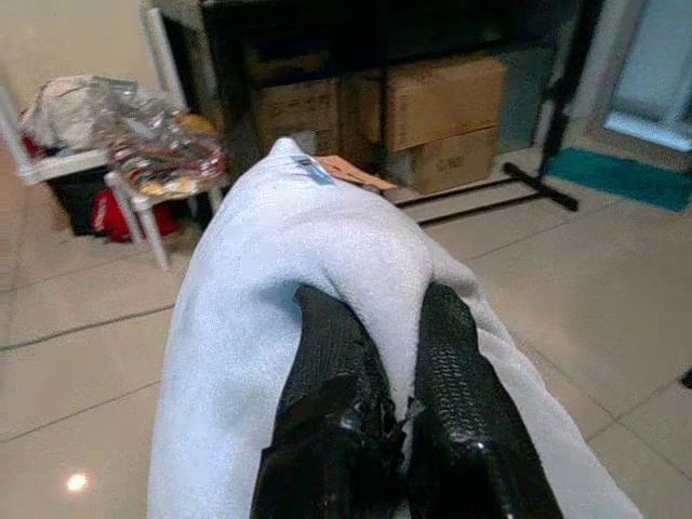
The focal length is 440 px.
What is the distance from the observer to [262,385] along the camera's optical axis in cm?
9.6

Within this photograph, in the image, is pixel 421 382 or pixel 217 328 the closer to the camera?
pixel 421 382

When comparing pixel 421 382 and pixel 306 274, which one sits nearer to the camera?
pixel 421 382

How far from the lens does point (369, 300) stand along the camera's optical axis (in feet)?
0.24

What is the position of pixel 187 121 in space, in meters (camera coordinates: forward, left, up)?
(1.183, 0.429, 0.364)

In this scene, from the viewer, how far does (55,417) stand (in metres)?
0.92

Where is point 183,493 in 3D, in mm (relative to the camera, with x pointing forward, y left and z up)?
(99, 37, -54)

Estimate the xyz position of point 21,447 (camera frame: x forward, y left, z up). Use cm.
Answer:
(87.7, 65.0, -38.1)

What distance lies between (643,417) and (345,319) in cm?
103.7

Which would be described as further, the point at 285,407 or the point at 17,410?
the point at 17,410

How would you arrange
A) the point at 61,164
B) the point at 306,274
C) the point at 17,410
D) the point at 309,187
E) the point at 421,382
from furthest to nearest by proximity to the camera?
the point at 61,164
the point at 17,410
the point at 309,187
the point at 306,274
the point at 421,382

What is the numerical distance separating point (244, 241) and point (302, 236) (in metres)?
0.03

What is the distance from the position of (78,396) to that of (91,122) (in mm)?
834

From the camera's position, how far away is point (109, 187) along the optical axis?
1.35m

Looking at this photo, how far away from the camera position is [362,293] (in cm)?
7.5

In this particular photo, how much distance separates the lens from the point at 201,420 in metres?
0.10

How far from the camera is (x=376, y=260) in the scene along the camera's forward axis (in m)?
0.08

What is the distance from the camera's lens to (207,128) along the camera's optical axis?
3.937ft

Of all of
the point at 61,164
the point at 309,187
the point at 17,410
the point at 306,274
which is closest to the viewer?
the point at 306,274

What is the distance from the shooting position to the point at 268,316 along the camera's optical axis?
97mm

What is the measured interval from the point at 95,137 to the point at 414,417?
155.0cm

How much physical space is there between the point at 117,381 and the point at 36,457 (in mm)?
191

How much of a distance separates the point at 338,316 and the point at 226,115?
1139mm
